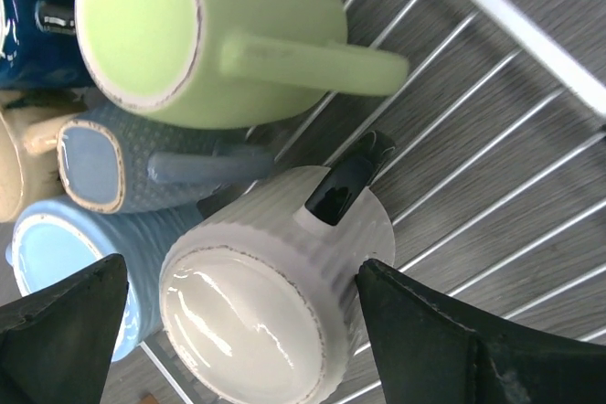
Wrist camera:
Suppose the white mug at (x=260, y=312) stays put and the light blue cup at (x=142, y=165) is blown toward it. Would the light blue cup drift to the right in the photo?

Yes.

With a horizontal ruler's zero at the left edge of the photo, which has the larger reading, the white mug or the light blue cup?

The white mug.

If the items were listed from top to bottom as they appear in the image, would the white mug come before the light blue cup?

No.

